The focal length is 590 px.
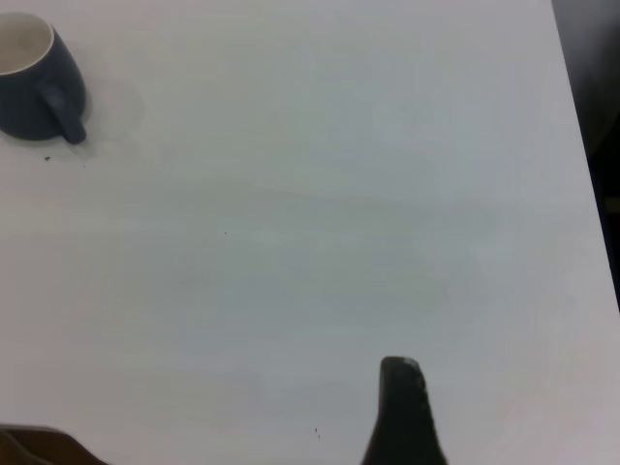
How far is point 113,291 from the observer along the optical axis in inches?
19.43

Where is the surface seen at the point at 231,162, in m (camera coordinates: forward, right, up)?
(0.560, -0.070, 0.072)

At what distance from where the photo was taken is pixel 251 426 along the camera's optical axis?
44.3cm

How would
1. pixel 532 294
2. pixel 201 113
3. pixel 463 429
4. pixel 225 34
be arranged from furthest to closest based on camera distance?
1. pixel 225 34
2. pixel 201 113
3. pixel 532 294
4. pixel 463 429

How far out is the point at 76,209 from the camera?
0.530 metres

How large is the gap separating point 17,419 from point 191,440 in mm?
130

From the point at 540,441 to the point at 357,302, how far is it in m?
0.171

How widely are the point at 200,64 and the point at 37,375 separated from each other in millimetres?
343

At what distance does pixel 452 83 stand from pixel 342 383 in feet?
1.107

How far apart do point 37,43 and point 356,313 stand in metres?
0.369

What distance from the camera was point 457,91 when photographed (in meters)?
0.610

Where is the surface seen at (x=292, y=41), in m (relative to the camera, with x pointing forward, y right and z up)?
(0.639, -0.014, 0.212)

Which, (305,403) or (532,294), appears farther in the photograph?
(532,294)

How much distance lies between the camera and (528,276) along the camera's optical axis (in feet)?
1.671

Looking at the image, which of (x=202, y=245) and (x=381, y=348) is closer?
(x=381, y=348)

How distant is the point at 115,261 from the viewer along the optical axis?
0.506 meters

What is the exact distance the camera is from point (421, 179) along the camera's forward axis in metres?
0.556

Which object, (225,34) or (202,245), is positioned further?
(225,34)

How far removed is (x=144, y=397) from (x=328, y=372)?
14.2cm

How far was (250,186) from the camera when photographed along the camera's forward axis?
1.796ft

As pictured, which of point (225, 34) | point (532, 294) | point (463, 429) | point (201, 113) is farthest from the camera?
point (225, 34)

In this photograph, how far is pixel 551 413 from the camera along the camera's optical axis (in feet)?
1.489

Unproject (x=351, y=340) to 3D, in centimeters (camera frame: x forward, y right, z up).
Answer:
(47.7, 3.8, -8.4)
